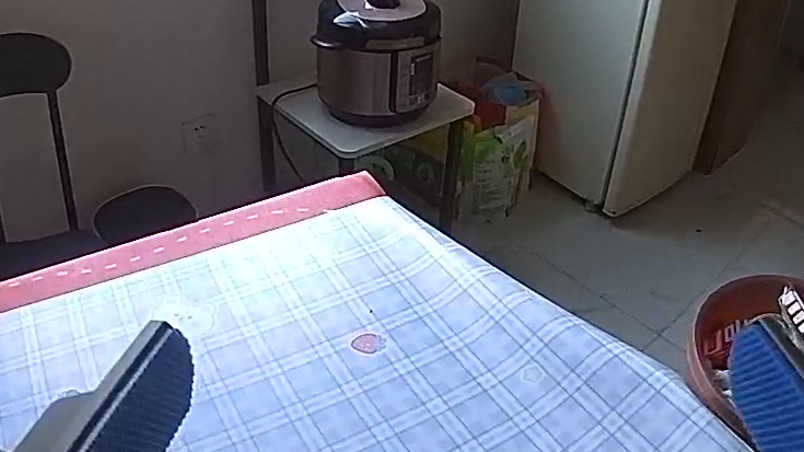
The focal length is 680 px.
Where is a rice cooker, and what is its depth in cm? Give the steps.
Location: (374, 39)
Edges: (317, 53), (439, 53)
Apparent span = 439 - 317 = 122 px
True span ≈ 25.9 cm
Depth = focal length * true span / apparent span = 680 * 25.9 / 122 = 144.4 cm
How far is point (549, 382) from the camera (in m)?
0.539
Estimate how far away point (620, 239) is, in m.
1.915
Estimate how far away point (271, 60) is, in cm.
162.3
